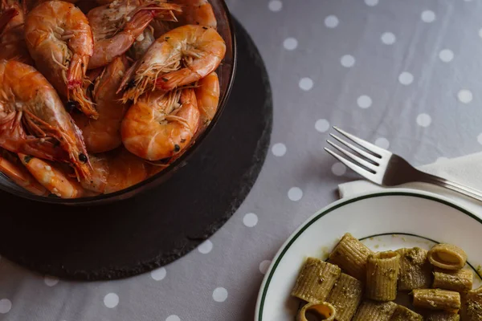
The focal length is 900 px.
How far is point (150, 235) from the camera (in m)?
0.705
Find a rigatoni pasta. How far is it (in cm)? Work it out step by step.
Position in the image: (316, 280)
Opposite edges: (299, 298), (331, 264)
Apparent size = sqrt((331 - 299)^2 + (298 - 264)^2) = 47 px
Real size: about 3.4 cm
Distance from the camera = focal length * real size / apparent size = 900 * 3.4 / 47 = 65.1 cm
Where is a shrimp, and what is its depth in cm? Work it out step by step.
Position in the image: (175, 61)
Opposite edges: (119, 90), (221, 37)
Apparent size = sqrt((221 - 119)^2 + (90 - 37)^2) = 115 px
Real size: about 8.6 cm
Distance from the camera = focal length * real size / apparent size = 900 * 8.6 / 115 = 67.3 cm
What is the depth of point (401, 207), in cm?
67.9
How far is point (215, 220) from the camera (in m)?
0.708
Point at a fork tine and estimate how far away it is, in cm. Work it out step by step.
Position in the image: (365, 144)
Opposite edges: (333, 127), (389, 156)
Apparent size = sqrt((389 - 333)^2 + (156 - 127)^2) = 63 px
Real size: about 4.9 cm
Distance from the camera = focal length * real size / apparent size = 900 * 4.9 / 63 = 70.0 cm
